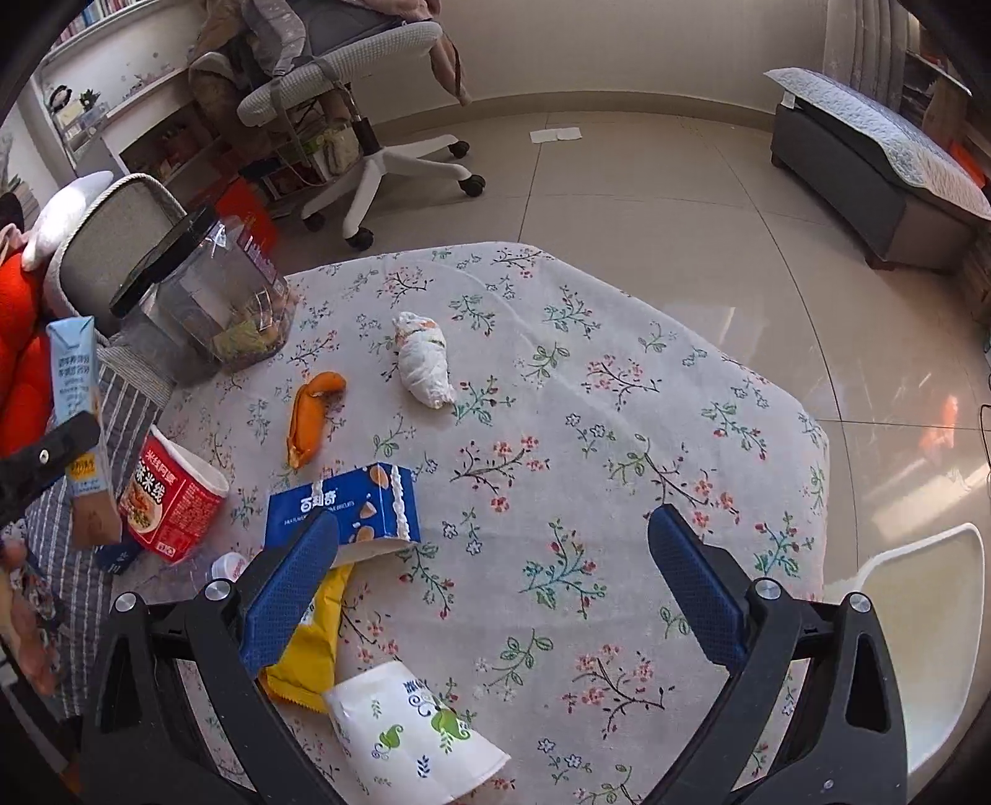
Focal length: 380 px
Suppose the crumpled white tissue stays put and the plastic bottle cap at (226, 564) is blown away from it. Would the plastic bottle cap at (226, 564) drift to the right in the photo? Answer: no
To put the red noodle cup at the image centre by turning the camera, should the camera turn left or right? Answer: left
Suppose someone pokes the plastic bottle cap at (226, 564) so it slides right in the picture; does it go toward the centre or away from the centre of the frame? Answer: toward the centre
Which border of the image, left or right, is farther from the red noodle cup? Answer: right
